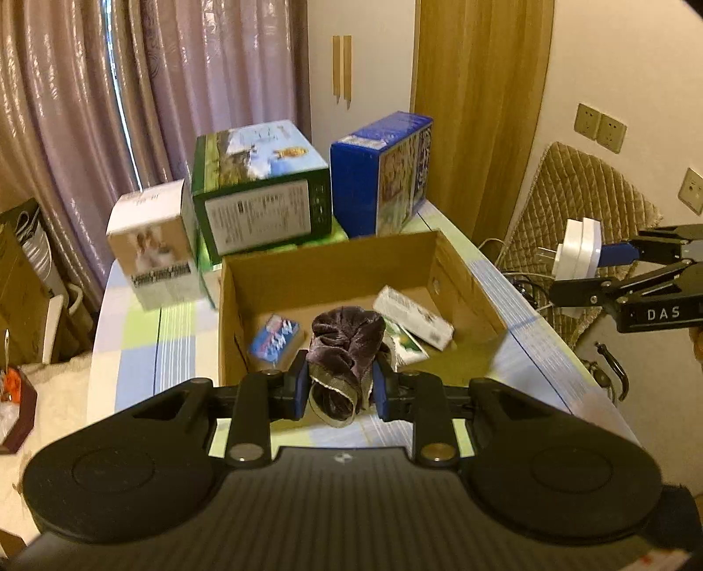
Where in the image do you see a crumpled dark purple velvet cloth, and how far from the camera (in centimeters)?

x=347, y=352, 15 cm

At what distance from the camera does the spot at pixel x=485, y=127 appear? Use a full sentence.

Along the camera's viewing axis, the spot at pixel x=485, y=127 is 78 cm out.

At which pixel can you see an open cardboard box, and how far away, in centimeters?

x=327, y=264, 50 cm

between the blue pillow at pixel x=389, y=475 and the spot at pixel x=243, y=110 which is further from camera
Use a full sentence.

I can't see the blue pillow here.

